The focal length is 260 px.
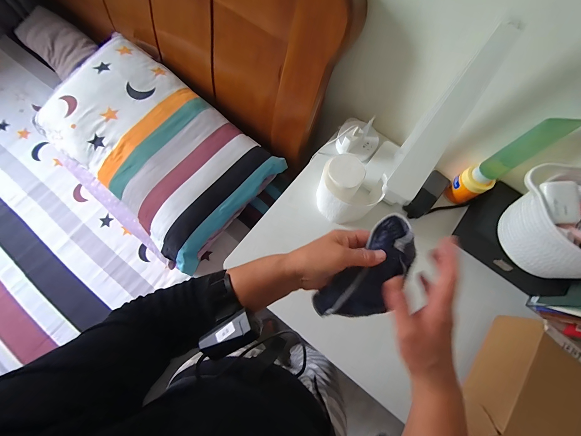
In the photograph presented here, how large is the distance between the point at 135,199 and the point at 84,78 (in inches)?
16.81

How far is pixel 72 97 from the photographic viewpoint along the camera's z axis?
79.7 centimetres

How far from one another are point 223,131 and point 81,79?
0.478 meters

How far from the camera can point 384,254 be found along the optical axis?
311mm

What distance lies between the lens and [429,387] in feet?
0.850

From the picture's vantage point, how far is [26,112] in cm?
108.5

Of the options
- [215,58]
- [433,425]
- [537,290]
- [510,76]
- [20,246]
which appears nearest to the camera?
[433,425]

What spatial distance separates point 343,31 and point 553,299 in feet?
2.496

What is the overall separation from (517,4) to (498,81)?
0.117m

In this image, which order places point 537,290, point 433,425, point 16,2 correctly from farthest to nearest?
point 16,2
point 537,290
point 433,425

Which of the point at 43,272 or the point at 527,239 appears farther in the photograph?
the point at 43,272

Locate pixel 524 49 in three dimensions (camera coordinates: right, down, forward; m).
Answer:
(0.410, -0.295, 0.451)

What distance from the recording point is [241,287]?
1.015 feet

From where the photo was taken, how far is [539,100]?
49.1 centimetres

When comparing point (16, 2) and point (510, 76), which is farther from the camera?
point (16, 2)

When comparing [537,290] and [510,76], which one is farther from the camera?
[537,290]

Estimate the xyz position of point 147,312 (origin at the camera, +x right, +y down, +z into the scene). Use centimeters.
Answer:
(-16.3, 10.9, 29.4)

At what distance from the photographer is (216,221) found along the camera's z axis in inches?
29.13

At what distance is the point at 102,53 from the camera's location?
835 millimetres

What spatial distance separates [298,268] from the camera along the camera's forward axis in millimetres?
306

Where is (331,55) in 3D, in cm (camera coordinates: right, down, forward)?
(9.0, -35.9, 56.7)

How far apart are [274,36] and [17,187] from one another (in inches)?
43.42

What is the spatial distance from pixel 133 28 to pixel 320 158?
911mm
